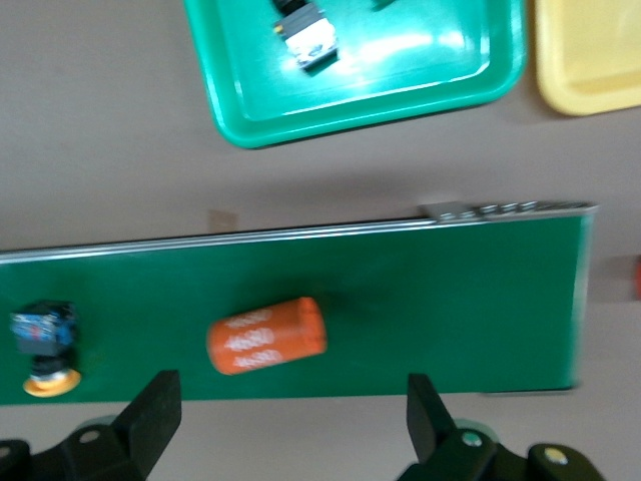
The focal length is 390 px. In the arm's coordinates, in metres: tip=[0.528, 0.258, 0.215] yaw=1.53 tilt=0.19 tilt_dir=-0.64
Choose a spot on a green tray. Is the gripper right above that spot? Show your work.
Green tray: pixel (417, 57)
Where the gripper would land: (327, 267)
Offset right in the picture ≈ 0.071 m
Offset up in the picture ≈ 0.162 m
Picture right, in the arm's axes = (cos(yaw), sin(yaw)) = (cos(1.53), sin(1.53)) = (0.041, 0.999)
Picture up, in the arm's axes = (-sin(yaw), cos(yaw)) = (-0.999, 0.041)
Move = offset right · picture right + offset up · picture up = 0.071 · (0.041, 0.999) + 0.162 · (-0.999, 0.041) = (-0.159, 0.078) m
Goal = tip + move = (0.528, 0.258) + (-0.159, 0.078) = (0.369, 0.336) m
Distance to move = √((-0.159)² + 0.078²) = 0.177 m
Lined up (within 0.02 m)? 0.177 ≥ 0.02, so no
